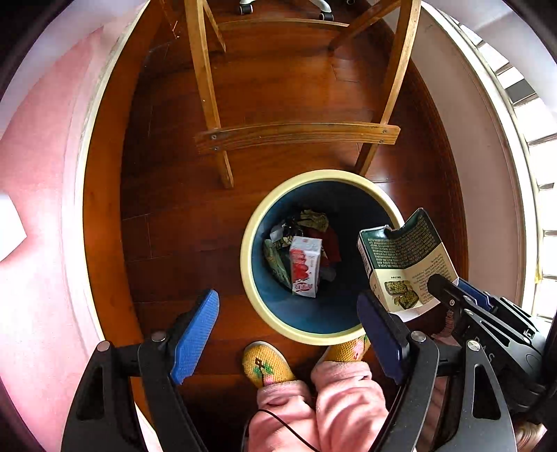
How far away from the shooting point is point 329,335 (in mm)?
281

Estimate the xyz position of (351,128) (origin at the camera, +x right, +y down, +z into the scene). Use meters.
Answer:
(0.128, -0.215, 0.367)

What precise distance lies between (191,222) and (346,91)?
60.7cm

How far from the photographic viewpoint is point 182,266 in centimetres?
50.8

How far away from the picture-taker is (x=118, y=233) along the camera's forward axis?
337 mm

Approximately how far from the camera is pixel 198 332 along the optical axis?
8.2 cm

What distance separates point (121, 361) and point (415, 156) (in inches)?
30.09

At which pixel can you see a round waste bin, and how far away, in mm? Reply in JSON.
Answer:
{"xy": [252, 278], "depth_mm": 275}

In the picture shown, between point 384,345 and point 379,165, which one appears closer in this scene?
point 384,345

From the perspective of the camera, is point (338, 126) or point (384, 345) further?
point (338, 126)

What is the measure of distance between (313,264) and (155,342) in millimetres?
354

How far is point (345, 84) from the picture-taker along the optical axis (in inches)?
21.44

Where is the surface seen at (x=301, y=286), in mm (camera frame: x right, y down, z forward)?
(33, 99, 434)

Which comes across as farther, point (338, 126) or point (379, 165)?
point (379, 165)

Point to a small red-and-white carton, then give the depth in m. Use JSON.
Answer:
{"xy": [306, 267], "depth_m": 0.409}

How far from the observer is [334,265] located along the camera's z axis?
1.605 feet

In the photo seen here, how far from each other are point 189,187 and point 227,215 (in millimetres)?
128

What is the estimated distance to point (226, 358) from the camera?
51.6cm

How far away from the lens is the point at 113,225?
1.050 feet
